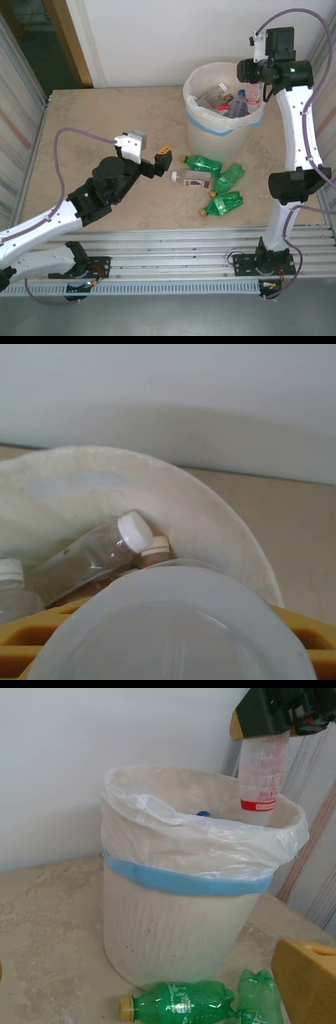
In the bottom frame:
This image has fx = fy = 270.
**Question:** My fingers vs the red label at (257, 805): how far apart, left to right?
[a] left by 17.3 cm [b] right by 17.3 cm
**Answer:** b

**Question:** What's the approach-axis offset to the red label at (257, 805) from the fingertips?
[a] 30.2 cm [b] 66.0 cm
**Answer:** a

